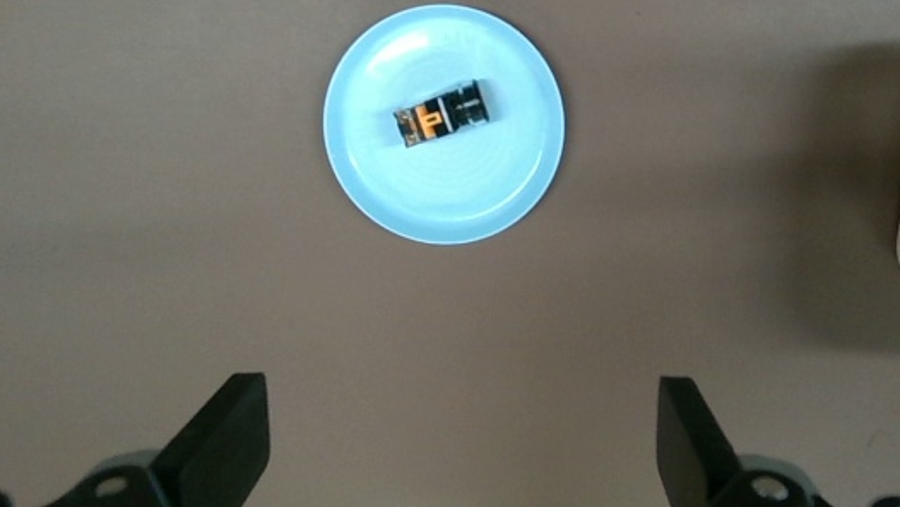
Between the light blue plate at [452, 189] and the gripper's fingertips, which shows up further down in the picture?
The gripper's fingertips.
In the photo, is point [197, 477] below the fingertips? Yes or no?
Yes.
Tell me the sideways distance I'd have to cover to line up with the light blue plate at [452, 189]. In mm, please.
left by 32
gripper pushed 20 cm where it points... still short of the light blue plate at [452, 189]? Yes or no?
Yes.
